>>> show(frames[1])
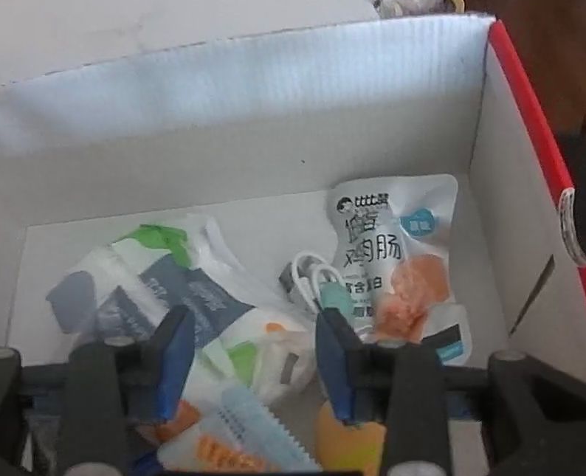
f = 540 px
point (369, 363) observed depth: 0.10 m
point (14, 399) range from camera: 0.08 m
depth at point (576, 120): 1.30 m
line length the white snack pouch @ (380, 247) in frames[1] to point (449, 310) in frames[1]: 0.05 m
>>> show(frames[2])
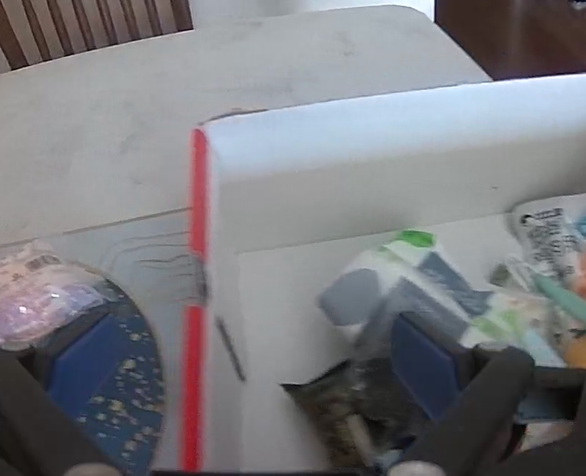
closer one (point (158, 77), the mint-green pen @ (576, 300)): the mint-green pen @ (576, 300)
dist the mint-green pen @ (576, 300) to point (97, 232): 0.33 m
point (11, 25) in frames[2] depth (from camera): 1.04 m
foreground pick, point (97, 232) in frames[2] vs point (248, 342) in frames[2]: point (248, 342) in frames[2]
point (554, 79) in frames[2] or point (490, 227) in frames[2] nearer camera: point (554, 79) in frames[2]
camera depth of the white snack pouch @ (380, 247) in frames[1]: 0.26 m
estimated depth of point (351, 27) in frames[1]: 0.22 m
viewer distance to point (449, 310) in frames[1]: 0.24 m
